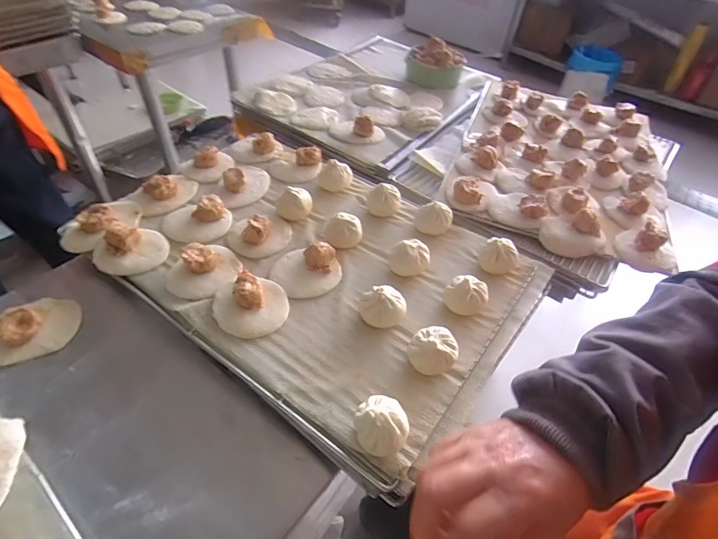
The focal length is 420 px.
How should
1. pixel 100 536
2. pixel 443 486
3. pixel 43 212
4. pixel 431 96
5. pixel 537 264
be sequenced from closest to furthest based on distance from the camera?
1. pixel 443 486
2. pixel 100 536
3. pixel 537 264
4. pixel 431 96
5. pixel 43 212

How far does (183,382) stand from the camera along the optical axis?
51.7 centimetres

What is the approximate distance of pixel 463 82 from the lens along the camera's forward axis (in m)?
1.079

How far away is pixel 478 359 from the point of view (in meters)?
0.498

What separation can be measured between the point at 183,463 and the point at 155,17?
1.422 meters

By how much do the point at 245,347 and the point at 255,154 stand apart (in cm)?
42.5

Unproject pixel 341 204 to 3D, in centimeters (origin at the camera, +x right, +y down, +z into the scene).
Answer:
(-2.8, -10.9, 69.6)

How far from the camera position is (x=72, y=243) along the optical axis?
598 millimetres

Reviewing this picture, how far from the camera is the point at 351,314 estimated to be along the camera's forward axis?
0.537m

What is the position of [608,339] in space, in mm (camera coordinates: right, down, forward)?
(193, 54, 312)

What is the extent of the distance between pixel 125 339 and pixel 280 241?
0.774 feet

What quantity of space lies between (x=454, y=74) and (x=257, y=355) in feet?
2.860

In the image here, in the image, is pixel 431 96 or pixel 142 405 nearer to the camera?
pixel 142 405

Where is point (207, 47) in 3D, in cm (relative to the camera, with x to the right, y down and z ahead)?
(-49.0, -72.2, 138.1)

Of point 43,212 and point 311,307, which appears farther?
point 43,212

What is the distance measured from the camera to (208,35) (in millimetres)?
1319

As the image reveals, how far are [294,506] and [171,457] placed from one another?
0.139 meters

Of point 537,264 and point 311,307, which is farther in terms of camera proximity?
point 537,264

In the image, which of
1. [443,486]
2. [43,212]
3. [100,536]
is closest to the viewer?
[443,486]

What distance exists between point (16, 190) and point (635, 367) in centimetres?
131.4

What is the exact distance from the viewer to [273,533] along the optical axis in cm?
40.9

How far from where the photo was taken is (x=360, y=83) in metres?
1.041

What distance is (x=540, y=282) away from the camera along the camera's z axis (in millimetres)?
598
